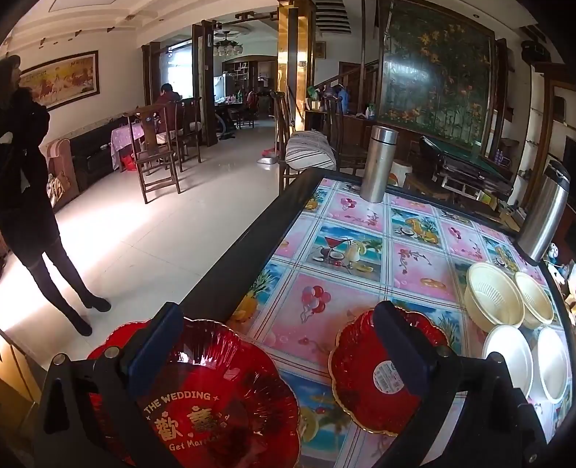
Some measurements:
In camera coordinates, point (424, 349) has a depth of 6.4 centimetres.
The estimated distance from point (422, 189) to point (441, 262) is 145.7 centimetres.
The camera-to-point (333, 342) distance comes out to 24.0 centimetres.
